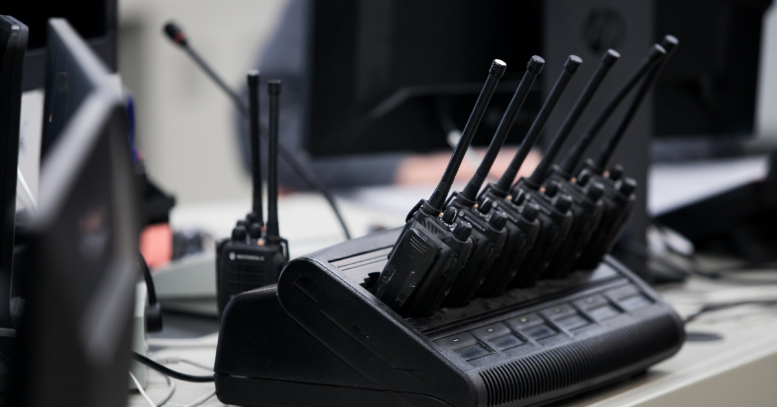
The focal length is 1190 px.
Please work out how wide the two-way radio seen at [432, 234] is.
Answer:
approx. 0.2 feet
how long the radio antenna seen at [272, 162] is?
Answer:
approx. 0.6 feet
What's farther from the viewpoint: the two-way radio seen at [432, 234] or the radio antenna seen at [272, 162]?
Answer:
the radio antenna
